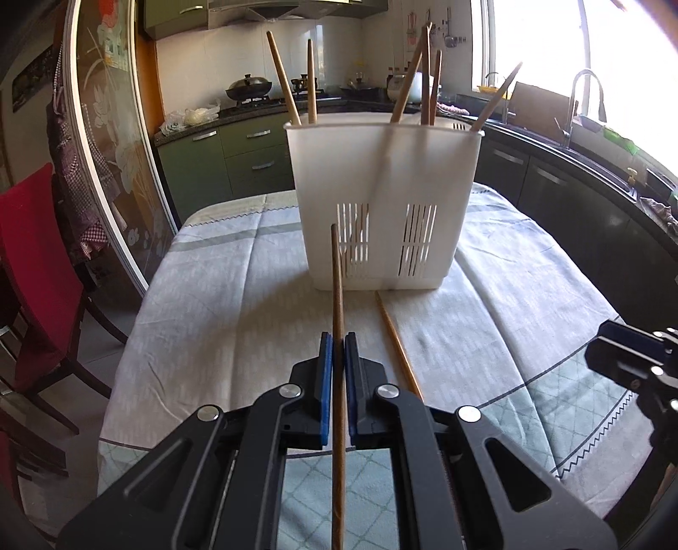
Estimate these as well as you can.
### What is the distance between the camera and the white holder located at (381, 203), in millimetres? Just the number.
188

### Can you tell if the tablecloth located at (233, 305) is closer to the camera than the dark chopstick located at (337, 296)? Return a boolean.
false

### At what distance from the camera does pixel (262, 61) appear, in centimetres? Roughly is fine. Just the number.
144

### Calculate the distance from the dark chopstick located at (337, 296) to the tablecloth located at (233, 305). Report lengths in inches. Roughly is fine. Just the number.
6

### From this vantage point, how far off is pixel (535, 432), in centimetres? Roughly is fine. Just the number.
13

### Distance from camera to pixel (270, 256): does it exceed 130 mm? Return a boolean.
true

